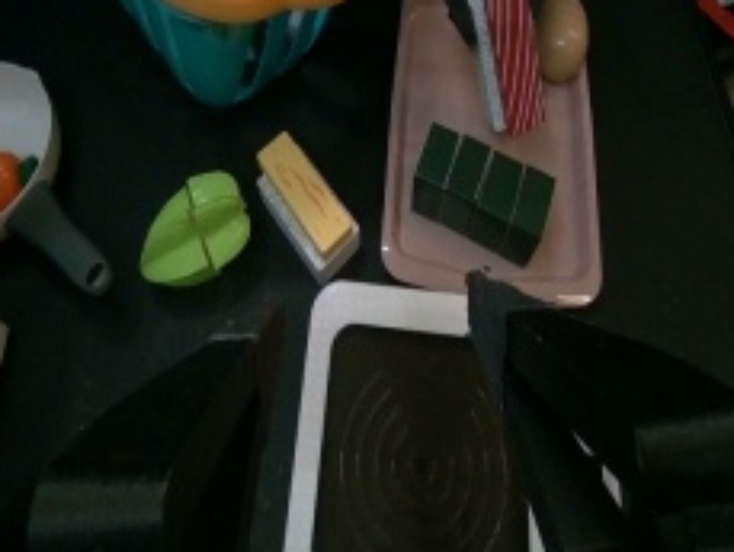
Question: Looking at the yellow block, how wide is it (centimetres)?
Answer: ~3.7 centimeters

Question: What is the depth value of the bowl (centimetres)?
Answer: ~36.8 centimeters

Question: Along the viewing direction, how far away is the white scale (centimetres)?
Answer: ~26.4 centimeters

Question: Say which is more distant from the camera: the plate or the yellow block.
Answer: the plate

